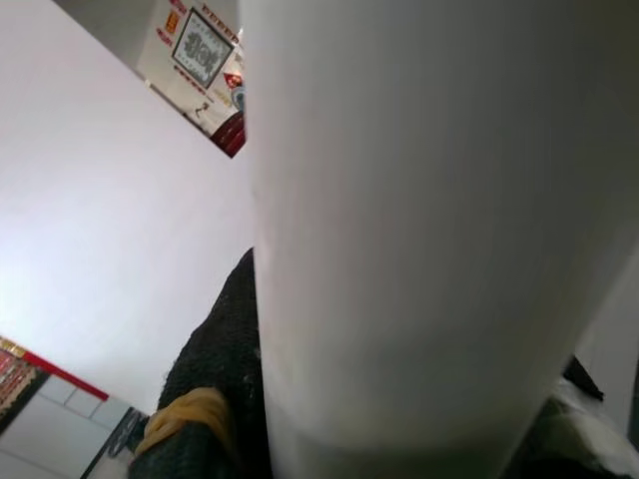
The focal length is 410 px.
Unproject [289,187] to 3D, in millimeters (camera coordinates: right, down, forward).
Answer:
(-5, -7, 61)

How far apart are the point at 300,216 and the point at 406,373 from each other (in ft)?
0.104

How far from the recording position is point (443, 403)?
0.226 feet

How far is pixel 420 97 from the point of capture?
50 mm

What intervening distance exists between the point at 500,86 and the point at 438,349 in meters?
0.039

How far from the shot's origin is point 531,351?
0.063 metres

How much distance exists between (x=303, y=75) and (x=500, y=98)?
2.6 centimetres

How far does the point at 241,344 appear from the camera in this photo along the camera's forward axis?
0.065 meters

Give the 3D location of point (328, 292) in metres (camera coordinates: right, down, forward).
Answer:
(0.001, 0.009, 0.060)

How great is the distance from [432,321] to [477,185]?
0.022 metres

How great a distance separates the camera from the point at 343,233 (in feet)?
0.184

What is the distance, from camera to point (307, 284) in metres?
0.062

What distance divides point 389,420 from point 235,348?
29 mm

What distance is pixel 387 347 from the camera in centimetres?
6.3

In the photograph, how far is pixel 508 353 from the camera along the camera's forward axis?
0.062 metres

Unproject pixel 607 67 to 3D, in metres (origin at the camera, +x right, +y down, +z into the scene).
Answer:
(0.036, -0.021, 0.051)

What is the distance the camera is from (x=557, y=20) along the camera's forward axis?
0.051 metres
